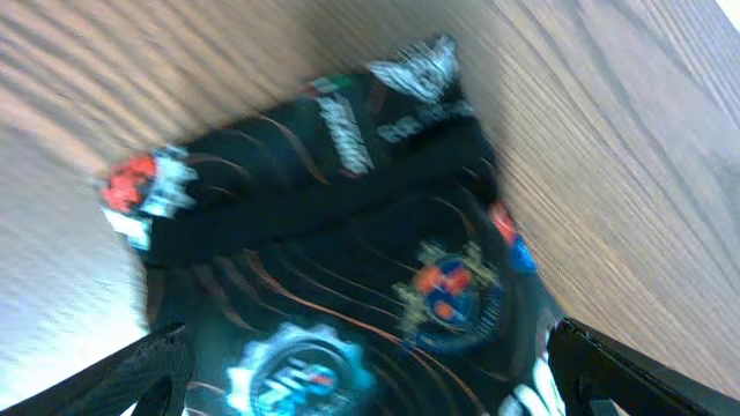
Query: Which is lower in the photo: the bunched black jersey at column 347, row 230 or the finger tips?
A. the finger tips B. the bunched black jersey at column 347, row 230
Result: A
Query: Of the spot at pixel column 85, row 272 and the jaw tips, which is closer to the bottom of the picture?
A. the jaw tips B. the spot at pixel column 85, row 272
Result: A
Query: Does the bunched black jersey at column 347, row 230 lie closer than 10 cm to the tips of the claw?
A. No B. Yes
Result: B
